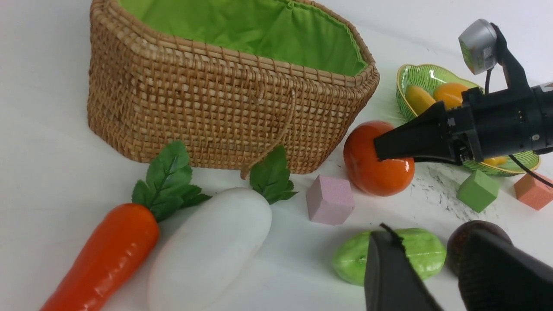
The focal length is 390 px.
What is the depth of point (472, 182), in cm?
47.7
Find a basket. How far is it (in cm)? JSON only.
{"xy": [217, 97], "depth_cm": 32.2}
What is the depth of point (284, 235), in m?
0.366
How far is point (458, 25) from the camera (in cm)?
78.9
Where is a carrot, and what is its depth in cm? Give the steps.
Location: (122, 242)
Endpoints: (103, 219), (144, 259)
Size in pixels = sqrt((144 - 103)^2 + (259 - 219)^2) = 57 px
Physical size ≈ 4.0 cm
Depth = focal length * physical size / size in pixels = 390 * 4.0 / 57 = 27.4 cm
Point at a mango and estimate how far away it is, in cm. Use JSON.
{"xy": [425, 249], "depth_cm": 35.3}
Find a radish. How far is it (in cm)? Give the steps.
Location: (208, 252)
Endpoints: (196, 211), (251, 259)
Size in pixels = sqrt((251 - 196)^2 + (259 - 211)^2) = 73 px
Physical size ≈ 5.6 cm
Depth = focal length * physical size / size in pixels = 390 * 5.6 / 73 = 29.9 cm
